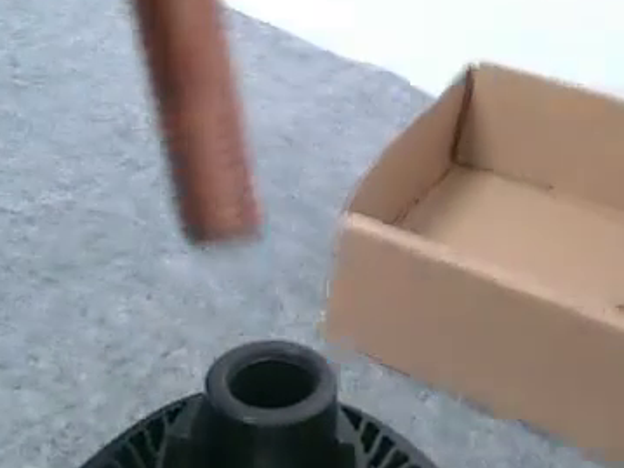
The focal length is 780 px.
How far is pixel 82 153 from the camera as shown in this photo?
1.475ft

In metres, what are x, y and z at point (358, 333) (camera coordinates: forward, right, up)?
(0.344, 0.021, -0.044)

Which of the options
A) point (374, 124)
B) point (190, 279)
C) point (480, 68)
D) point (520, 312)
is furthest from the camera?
point (374, 124)

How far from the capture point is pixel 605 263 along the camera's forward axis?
0.419 meters

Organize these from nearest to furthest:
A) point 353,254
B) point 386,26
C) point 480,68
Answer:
point 353,254
point 480,68
point 386,26

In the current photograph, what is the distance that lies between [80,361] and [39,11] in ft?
1.185

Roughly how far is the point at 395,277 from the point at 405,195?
0.107 m

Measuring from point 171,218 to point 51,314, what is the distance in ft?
0.290

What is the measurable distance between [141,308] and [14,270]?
2.51 inches

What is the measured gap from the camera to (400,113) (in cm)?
53.3

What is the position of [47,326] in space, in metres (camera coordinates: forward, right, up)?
(0.340, -0.115, -0.040)

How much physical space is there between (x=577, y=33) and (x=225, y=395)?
434mm

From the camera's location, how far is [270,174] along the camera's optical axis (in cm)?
45.4

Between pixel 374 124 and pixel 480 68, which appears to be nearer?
pixel 480 68

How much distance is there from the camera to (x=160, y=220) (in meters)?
0.409

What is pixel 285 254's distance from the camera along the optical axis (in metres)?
0.398

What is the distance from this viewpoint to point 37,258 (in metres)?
0.374

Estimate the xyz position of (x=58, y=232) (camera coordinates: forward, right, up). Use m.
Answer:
(0.391, -0.126, 0.001)

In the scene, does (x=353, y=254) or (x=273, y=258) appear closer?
(x=353, y=254)

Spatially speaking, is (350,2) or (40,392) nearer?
(40,392)

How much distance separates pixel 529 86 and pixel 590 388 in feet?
0.678

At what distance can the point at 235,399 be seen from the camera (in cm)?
12.1

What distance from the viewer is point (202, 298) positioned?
1.199 feet
